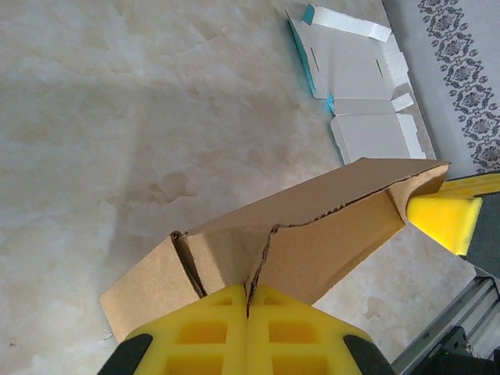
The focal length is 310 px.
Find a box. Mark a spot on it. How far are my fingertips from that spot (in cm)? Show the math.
Where the fingertips would meet: pixel (247, 302), depth: about 9.4 cm
Box: pixel (298, 240), depth: about 14.1 cm
Ahead = object depth - fingertip depth = 14.1 - 9.4 = 4.7 cm
Right of the fingertips: about 2.4 cm
Down from the fingertips: about -1.1 cm
Straight-line distance = sqrt(ahead^2 + right^2 + down^2) = sqrt(4.7^2 + 2.4^2 + (-1.1)^2) = 5.4 cm
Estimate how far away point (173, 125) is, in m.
0.298
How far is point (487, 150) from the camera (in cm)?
62.2
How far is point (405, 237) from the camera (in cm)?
48.9
